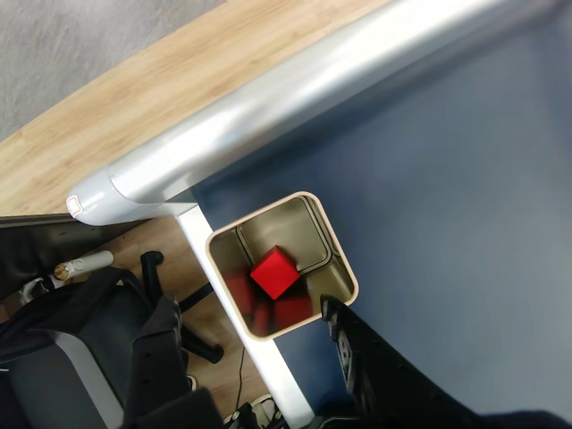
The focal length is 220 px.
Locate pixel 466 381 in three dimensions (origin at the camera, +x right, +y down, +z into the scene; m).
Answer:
(0.203, 0.180, 0.234)

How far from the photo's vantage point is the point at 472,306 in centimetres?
21.4

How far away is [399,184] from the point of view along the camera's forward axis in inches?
7.43

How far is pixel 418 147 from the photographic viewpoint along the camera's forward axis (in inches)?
7.17

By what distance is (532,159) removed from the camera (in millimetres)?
188

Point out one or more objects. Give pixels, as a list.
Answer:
- red cube (274, 274)
- beige container (346, 271)

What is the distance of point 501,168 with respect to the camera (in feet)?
0.619

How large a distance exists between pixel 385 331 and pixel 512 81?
24.2cm

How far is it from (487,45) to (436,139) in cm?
7.9

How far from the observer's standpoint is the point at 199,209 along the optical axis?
0.191 m

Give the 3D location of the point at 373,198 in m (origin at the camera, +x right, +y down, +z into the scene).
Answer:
(0.081, -0.013, 0.191)

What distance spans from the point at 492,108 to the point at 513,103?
0.019m

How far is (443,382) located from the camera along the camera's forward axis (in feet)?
0.768

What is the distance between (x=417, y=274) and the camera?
0.207 m

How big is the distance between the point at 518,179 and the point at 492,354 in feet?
0.598
